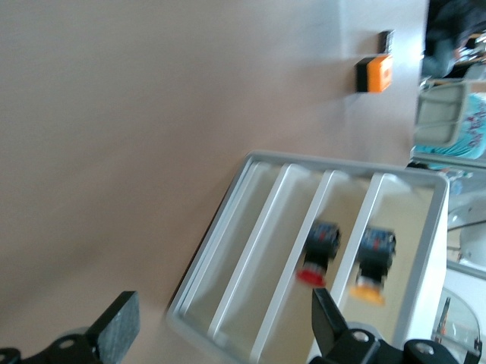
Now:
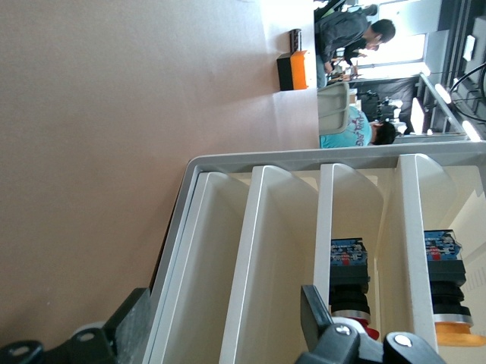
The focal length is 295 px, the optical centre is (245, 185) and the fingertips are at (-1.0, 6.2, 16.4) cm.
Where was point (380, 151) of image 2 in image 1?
[366, 167]
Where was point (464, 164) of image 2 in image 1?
[424, 186]
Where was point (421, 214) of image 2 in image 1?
[367, 218]
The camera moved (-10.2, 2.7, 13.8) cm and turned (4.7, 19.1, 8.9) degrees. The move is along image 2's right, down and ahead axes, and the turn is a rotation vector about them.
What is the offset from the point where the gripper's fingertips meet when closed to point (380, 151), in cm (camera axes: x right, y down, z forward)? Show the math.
In image 1: (366, 167)
Lens distortion: small
Corrected for the turn = (366, 167) rotated by (-4.7, -19.1, -8.9) degrees = (260, 182)
Disparity in x = 260 - 380 = -120 px
Pixels from centre = 260 - 245 = 15 px
Depth = (focal length * move right - pixels from centre * move ahead) / disparity = (295 * (-10.2) - 15 * 13.8) / (-120) = (-3009 - 207) / (-120) = -3216 / (-120) = 26.8 cm
Right of the camera = (x - centre x) * depth / focal length = (380 - 245) * 26.8 / 295 = 12.3 cm
Down from the camera = (y - centre y) * depth / focal length = (151 - 185) * 26.8 / 295 = -3.1 cm
From the fingertips = (right, down, depth) - fingertips = (12.3, -3.1, 26.8) - (-1.0, 6.2, 16.4) = (13.3, -9.3, 10.4) cm
Is that point where the fingertips would close? no
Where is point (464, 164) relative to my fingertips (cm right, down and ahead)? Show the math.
In image 1: (424, 186)
Lens distortion: small
Corrected for the turn = (424, 186) rotated by (-4.7, -19.1, -8.9) degrees = (309, 192)
Disparity in x = 309 - 464 = -155 px
Pixels from centre = 309 - 245 = 64 px
Depth = (focal length * move right - pixels from centre * move ahead) / disparity = (295 * (-10.2) - 64 * 13.8) / (-155) = (-3009 - 883.2) / (-155) = -3892.2 / (-155) = 25.1 cm
Right of the camera: about 18.9 cm
Down from the camera: about -1.8 cm
From the fingertips = (right, down, depth) - fingertips = (18.9, -1.8, 25.1) - (-1.0, 6.2, 16.4) = (19.9, -8.0, 8.7) cm
Is that point where the fingertips would close? no
